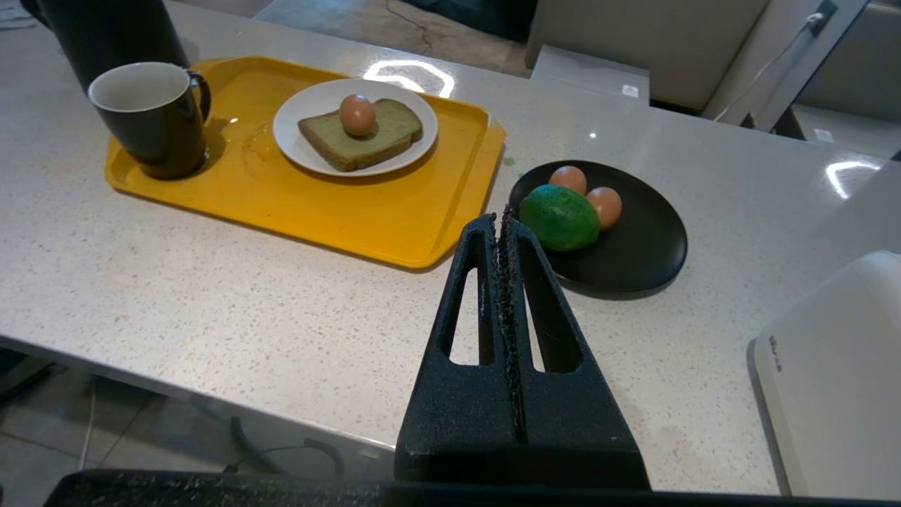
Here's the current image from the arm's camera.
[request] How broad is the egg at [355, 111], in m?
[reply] 0.044
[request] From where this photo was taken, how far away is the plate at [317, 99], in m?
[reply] 0.598
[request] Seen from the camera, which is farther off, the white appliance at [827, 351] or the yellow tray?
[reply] yellow tray
